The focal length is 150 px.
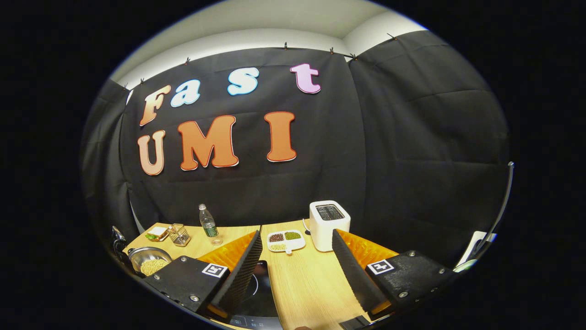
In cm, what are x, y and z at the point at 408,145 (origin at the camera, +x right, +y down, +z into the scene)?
(61.8, -14.1, 59.9)

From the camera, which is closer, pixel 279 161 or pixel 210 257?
pixel 210 257

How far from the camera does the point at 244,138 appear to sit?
2.444 ft

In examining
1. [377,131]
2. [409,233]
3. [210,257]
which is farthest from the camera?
[377,131]

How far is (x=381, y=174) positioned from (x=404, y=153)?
216 millimetres

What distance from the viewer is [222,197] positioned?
740mm

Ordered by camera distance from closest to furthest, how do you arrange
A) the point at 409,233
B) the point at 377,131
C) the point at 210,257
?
1. the point at 210,257
2. the point at 409,233
3. the point at 377,131

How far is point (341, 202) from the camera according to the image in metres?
0.882

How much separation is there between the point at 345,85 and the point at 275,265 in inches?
48.87

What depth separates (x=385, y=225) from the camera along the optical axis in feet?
2.375

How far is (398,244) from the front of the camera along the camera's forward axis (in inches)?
23.49

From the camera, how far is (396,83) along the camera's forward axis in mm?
574

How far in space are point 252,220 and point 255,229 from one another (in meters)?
0.106

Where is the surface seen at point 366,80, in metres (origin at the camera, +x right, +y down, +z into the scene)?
(0.525, -0.722, 0.785)

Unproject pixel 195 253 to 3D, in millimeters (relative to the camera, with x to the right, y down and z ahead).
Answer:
(-443, 432, 436)

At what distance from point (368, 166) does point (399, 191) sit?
0.291 m

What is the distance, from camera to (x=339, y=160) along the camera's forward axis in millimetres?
861

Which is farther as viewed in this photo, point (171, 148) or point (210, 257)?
point (171, 148)

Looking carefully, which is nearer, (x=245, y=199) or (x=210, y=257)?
(x=210, y=257)

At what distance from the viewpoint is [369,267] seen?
6.1 cm

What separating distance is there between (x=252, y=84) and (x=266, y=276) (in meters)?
1.053

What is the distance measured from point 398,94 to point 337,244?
37.17 inches

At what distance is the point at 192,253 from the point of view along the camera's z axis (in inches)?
16.88
